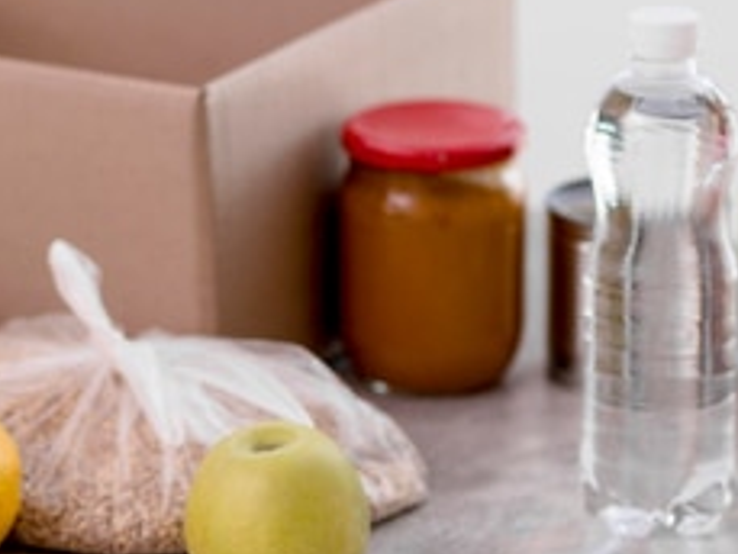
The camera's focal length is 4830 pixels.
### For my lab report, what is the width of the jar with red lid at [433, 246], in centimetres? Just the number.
8.3

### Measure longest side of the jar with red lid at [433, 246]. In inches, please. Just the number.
5.2

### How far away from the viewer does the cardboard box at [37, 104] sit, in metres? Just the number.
2.167

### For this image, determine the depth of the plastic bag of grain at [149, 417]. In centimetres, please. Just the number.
206.7

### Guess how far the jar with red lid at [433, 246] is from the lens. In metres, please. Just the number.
2.174

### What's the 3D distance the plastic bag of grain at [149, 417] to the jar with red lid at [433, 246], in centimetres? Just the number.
18.2

